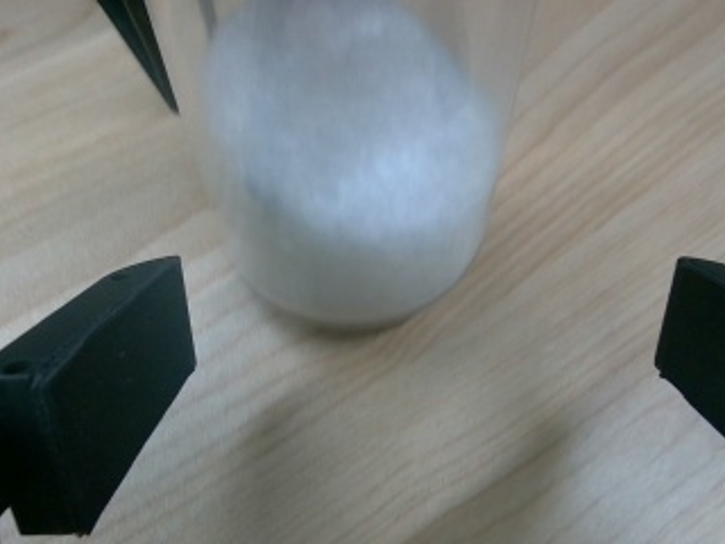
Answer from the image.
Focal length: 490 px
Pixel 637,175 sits 163mm from the camera.
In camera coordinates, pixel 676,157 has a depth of 167mm.
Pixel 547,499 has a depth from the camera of 125mm.
